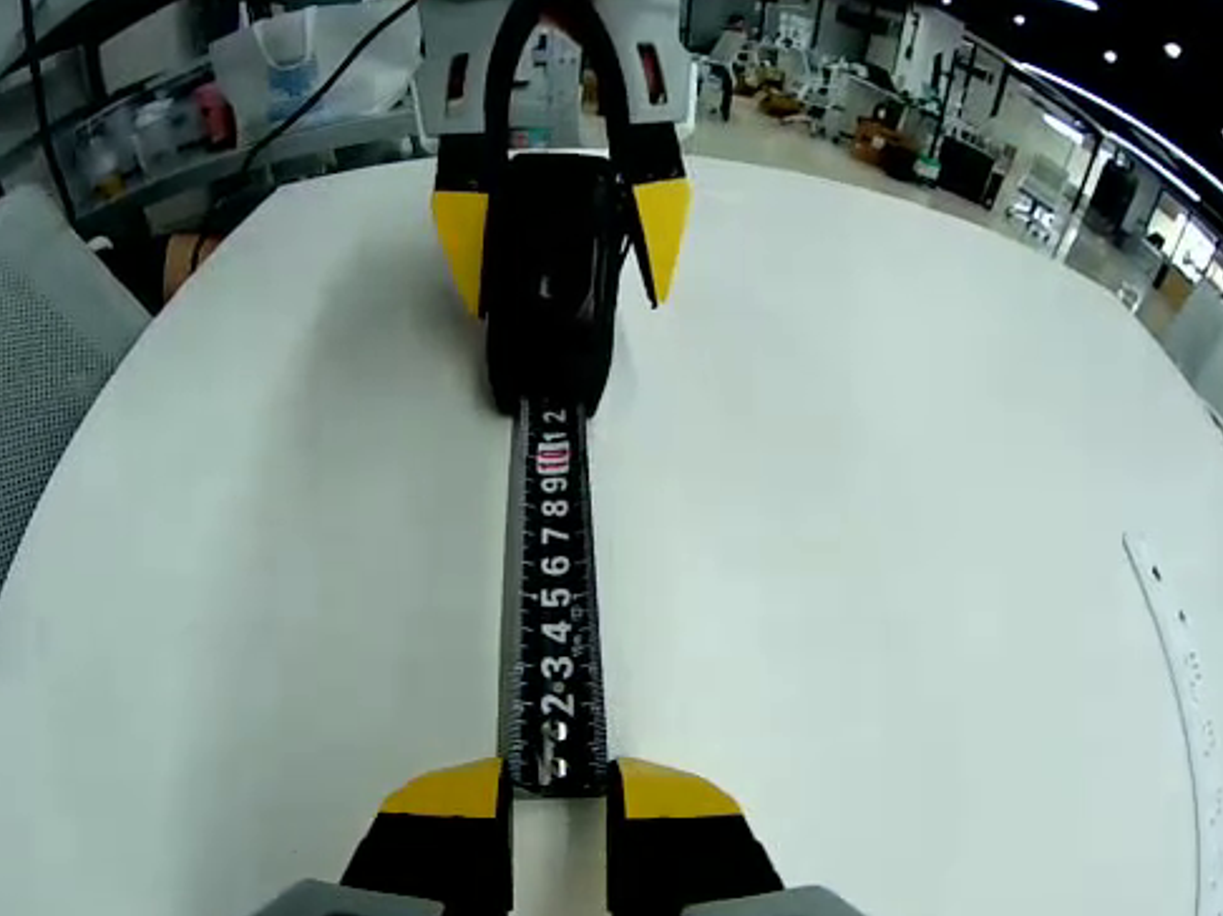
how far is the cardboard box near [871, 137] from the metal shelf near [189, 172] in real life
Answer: roughly 448.0 cm
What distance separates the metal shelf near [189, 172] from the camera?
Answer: roughly 71.3 cm
